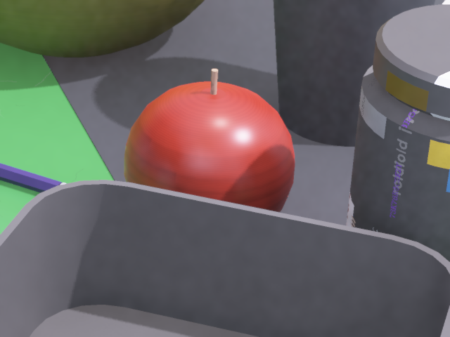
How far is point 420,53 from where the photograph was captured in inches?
20.06

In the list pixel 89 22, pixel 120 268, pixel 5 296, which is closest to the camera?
pixel 5 296

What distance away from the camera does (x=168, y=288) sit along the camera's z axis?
1.785 ft

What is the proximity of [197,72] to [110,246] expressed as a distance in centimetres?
21.4

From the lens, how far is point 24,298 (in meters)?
0.522

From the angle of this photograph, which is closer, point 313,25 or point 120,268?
point 120,268

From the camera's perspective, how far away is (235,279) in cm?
53.3

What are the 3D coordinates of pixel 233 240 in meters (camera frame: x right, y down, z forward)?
(0.003, 0.026, 0.526)

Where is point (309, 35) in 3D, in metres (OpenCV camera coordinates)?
(0.037, -0.059, 0.653)

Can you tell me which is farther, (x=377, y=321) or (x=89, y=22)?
(x=89, y=22)

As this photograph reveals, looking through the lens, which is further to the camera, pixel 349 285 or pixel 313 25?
pixel 313 25

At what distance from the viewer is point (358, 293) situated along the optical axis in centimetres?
52.1

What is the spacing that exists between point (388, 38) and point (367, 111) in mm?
27

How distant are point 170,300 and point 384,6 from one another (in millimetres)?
174

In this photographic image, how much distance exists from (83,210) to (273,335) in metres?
0.083

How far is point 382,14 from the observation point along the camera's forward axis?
2.100ft

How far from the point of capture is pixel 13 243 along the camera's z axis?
501 millimetres

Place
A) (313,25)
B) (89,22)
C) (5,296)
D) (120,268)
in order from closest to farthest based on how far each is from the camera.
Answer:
(5,296) < (120,268) < (313,25) < (89,22)

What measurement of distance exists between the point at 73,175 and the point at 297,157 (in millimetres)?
102

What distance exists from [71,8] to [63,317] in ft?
0.626

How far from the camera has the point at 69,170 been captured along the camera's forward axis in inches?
25.55

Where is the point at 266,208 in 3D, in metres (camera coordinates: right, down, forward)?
(0.016, 0.016, 0.576)

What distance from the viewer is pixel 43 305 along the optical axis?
54.0 centimetres
